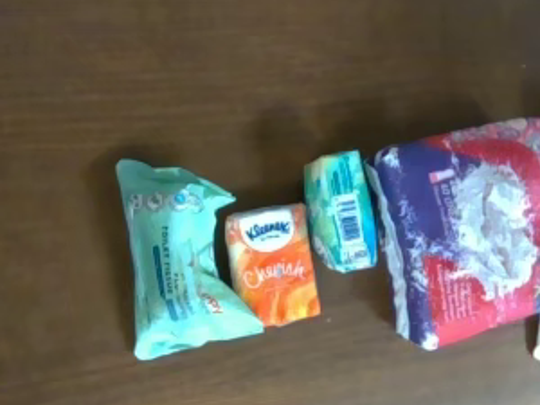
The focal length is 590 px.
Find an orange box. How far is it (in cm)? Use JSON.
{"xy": [269, 245], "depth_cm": 38.4}
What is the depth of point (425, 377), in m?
0.435
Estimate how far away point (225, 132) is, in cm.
40.1
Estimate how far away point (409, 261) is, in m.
0.378
